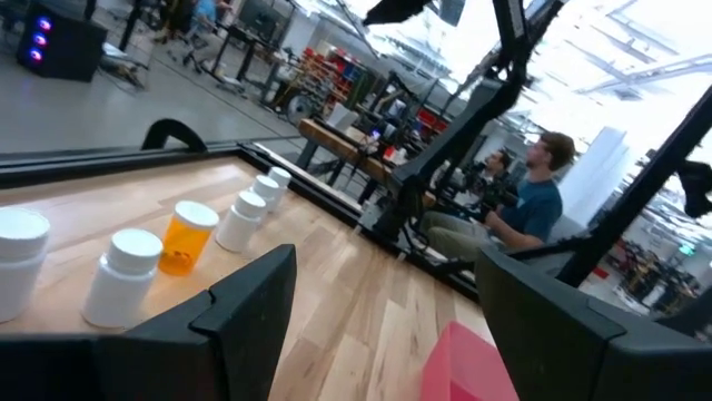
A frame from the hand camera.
Moving straight along its axis, the tool tip reaches the level of the smooth white bottle at (240, 222) after 314 millimeters.
Moving straight along its axis, the tool tip reaches the level of the white cap at (23, 223) after 117 millimeters.
Compared with the fingertips, the smooth white bottle at (240, 222) sits off to the side by 157 millimeters left.
Taken left-right from the claw, the white cap at (23, 223) is located 229 millimeters left.
